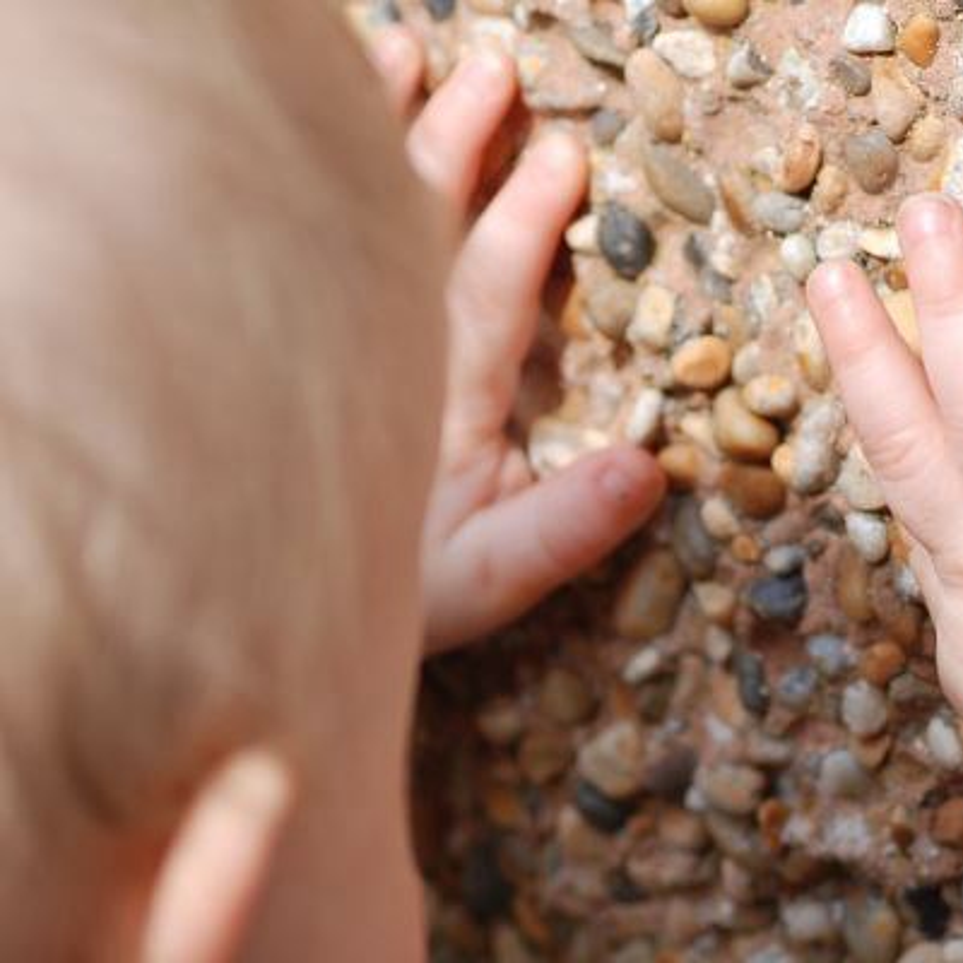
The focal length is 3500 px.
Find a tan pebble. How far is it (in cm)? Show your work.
Location: (656, 95)
Edges: (639, 51), (675, 140)
Size in the image = sqrt((675 - 639)^2 + (140 - 51)^2) = 96 px
True size: about 1.5 cm
Depth = focal length * true size / size in the image = 3500 * 1.5 / 96 = 54.7 cm
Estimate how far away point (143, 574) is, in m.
0.395
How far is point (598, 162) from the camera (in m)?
0.565
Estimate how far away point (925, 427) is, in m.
0.500
